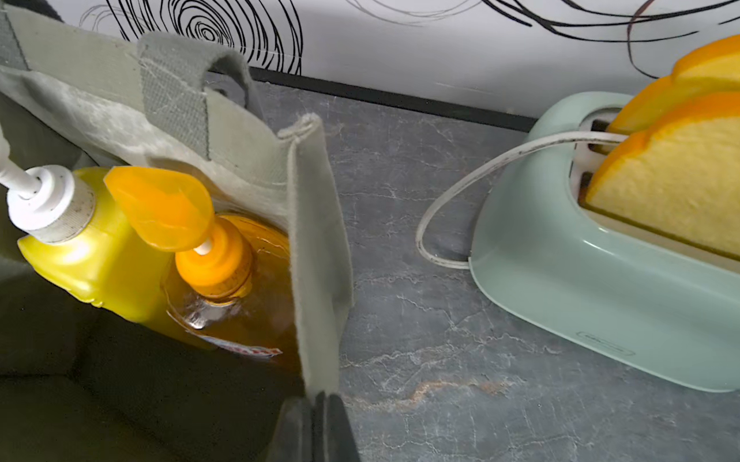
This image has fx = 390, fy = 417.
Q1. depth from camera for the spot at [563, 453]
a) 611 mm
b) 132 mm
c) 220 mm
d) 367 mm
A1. d

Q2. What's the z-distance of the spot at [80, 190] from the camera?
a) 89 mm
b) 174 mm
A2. b

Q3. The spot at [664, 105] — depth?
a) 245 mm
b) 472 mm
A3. a

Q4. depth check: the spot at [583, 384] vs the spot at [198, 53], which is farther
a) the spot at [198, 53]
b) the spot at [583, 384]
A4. b

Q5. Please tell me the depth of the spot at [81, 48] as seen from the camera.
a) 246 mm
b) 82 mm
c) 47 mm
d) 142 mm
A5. d

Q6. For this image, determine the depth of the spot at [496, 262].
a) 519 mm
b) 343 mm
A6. b

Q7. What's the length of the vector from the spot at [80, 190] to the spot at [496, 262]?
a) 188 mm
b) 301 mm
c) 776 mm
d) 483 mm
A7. b

